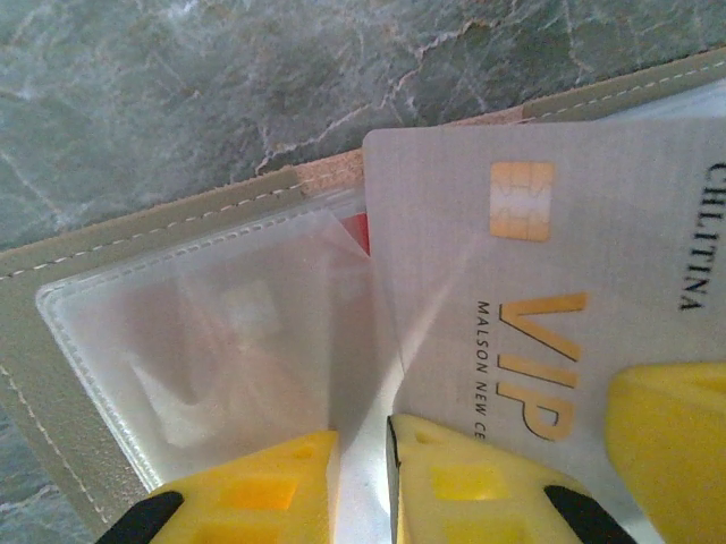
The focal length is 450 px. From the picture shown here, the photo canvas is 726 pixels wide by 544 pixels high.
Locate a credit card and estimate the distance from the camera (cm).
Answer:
(590, 227), 5.8 cm

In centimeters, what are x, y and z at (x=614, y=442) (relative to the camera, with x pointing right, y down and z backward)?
(3.6, 2.4, -6.3)

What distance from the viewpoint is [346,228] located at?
0.076 m

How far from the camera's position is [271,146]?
7.8 centimetres

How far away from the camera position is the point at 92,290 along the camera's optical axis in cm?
7.3

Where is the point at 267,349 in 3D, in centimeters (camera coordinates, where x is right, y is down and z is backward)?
(-1.6, 1.4, -7.9)

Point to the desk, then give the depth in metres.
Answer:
(170, 91), 0.072 metres

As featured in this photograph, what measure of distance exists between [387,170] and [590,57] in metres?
0.049

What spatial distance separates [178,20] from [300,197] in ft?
0.109

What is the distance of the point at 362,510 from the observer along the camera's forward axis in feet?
0.317

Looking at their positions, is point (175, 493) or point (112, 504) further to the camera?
point (112, 504)

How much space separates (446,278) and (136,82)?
0.059 metres

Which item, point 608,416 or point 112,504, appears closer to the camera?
point 608,416

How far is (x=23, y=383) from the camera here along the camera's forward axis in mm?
82

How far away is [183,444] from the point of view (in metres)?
0.082

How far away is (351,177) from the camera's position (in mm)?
82

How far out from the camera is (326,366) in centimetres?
8.3

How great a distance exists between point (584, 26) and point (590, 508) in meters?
0.082

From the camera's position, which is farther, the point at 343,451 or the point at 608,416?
the point at 343,451

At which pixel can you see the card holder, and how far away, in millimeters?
[68,283], 76 millimeters

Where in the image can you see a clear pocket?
(204, 329)
